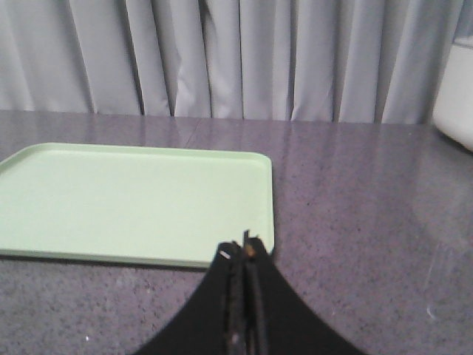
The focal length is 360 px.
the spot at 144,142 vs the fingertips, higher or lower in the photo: higher
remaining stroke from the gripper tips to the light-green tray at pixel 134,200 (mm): 301
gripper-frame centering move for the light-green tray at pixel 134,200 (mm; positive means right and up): (-126, -119)
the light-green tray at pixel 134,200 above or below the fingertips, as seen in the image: above
